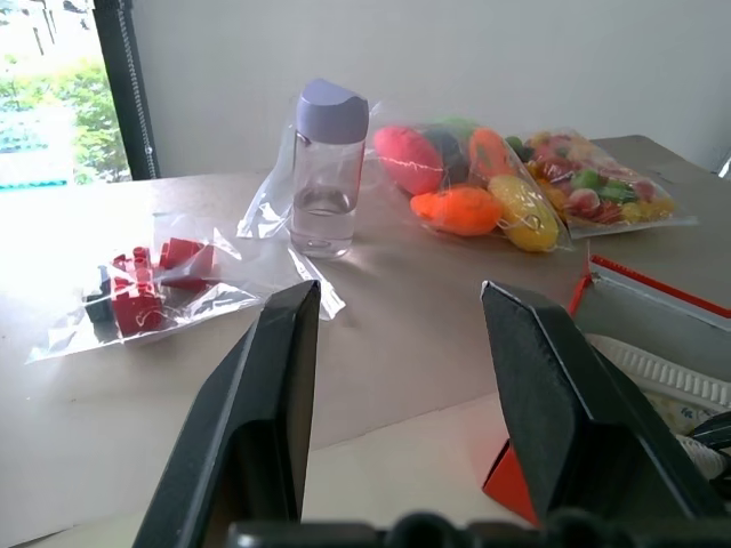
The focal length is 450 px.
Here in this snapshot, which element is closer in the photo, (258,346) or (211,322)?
(258,346)

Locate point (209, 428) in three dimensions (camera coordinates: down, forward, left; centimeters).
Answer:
(2.1, 6.1, 2.1)

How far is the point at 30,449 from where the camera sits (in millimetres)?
254

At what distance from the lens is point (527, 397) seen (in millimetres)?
75

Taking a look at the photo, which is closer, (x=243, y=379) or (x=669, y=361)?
(x=243, y=379)

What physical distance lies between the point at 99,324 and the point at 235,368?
0.908ft

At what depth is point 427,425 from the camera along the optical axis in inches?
11.16

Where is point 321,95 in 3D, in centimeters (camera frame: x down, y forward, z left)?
(-12.6, 31.2, 3.1)

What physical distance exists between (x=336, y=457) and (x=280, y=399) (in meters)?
0.224

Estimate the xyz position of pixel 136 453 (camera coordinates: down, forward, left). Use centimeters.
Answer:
(10.3, 25.6, 13.2)

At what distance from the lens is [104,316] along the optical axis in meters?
0.290

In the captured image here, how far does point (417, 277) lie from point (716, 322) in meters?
0.206

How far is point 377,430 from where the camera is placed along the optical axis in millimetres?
279

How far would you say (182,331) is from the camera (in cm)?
32.8

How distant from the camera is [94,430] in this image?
0.265 m

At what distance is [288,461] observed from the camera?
64 mm

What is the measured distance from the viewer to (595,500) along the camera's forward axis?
0.065 meters

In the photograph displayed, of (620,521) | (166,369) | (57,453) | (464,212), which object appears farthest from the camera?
(464,212)

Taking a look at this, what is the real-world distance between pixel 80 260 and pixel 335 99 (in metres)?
0.249

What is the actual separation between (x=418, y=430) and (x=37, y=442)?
225 millimetres

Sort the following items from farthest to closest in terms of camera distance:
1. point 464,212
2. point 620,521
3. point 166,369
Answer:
point 464,212, point 166,369, point 620,521

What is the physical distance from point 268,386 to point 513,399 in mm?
45

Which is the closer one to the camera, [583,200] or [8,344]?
[8,344]
